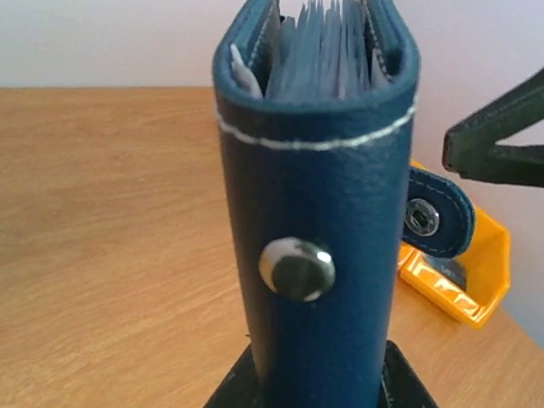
The real-world distance between the point at (95, 264) and the point at (444, 47) is approximately 58.6 centimeters.
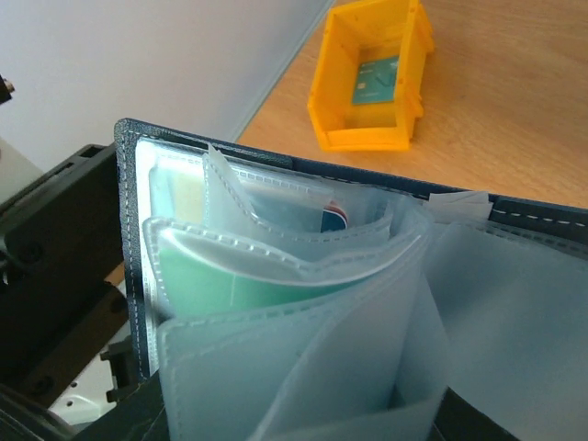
The real-world distance between the point at (134, 210) and the point at (60, 359) is approximately 8.4 centimeters.
